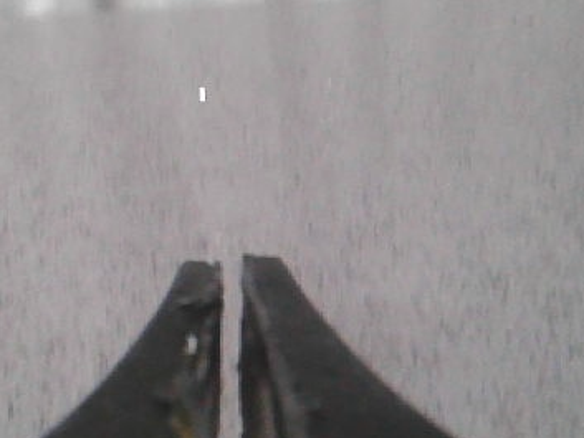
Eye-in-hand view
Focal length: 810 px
The spot at (237, 389) appears at a camera distance of 109 mm.
Measured point to point, the spot at (153, 131) and the spot at (510, 179) are 186 mm apart.
Relative to the camera, the spot at (93, 428) sits at a depth of 71 mm.
Of the pair the spot at (268, 9) and the spot at (153, 131), the one farther out is the spot at (268, 9).
The actual distance between the spot at (237, 389) and the spot at (93, 428) is close to 40 mm.
